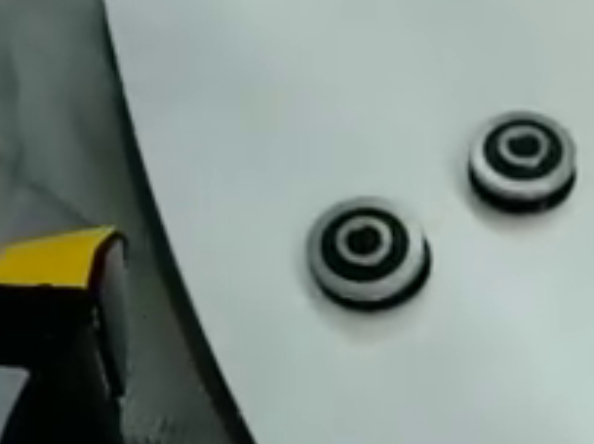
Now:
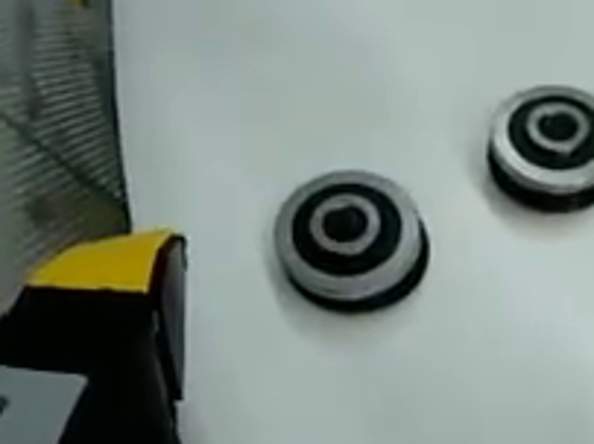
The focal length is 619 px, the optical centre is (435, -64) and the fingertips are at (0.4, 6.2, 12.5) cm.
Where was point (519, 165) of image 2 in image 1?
[495, 179]
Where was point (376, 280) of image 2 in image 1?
[391, 284]
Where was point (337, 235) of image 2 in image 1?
[359, 249]
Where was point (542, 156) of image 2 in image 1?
[513, 170]
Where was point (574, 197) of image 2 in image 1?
[542, 201]
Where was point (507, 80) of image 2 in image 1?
[477, 106]
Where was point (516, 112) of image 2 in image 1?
[488, 136]
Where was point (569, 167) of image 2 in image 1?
[535, 177]
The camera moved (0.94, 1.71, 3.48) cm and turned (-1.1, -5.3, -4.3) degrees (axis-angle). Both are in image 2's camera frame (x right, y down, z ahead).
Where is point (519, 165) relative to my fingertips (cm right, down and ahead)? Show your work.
Match in image 1: (495, 179)
Lens distortion: too large to triangulate
Depth by eye ≈ 17.8 cm
Right of the camera ≈ 2.6 cm
Down from the camera ≈ 7.0 cm
From the fingertips = (right, down, depth) - fingertips = (2.6, 7.0, 17.8) - (0.4, 6.2, 12.5) = (2.2, 0.8, 5.3) cm
Between the fingers? no
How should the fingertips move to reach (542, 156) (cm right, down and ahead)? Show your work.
Match in image 1: (513, 170)
Lens distortion: too large to triangulate
Depth by eye ≈ 17.9 cm
Right of the camera ≈ 3.3 cm
Down from the camera ≈ 6.8 cm
From the fingertips = (right, down, depth) - fingertips = (3.3, 6.8, 17.9) - (0.4, 6.2, 12.5) = (2.9, 0.6, 5.4) cm
Between the fingers? no
